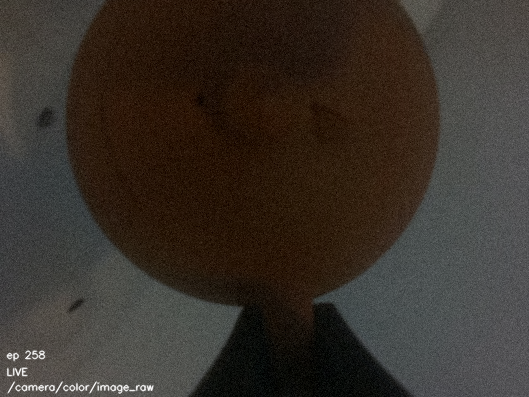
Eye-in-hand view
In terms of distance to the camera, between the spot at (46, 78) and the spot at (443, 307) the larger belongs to the spot at (443, 307).
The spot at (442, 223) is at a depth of 452 mm.
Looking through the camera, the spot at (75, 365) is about 272 mm away.
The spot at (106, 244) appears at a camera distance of 249 mm.
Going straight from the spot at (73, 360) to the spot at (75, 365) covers 6 mm.
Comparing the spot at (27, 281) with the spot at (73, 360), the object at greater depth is the spot at (73, 360).
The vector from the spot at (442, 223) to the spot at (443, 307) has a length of 74 mm.
